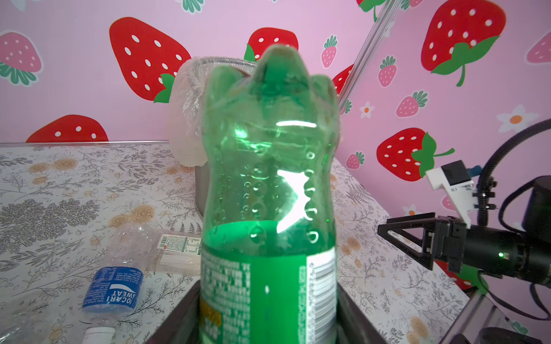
The spot at (x=141, y=47) — depth?
a) 9.0 in
b) 17.9 in
Answer: b
What is the depth value of the spot at (x=97, y=251)?
a) 13.6 in
b) 27.6 in
Answer: a
I'd like the distance from the camera to the spot at (x=100, y=304).
a) 10.0 in
b) 29.1 in
c) 5.8 in
d) 17.0 in
Answer: a
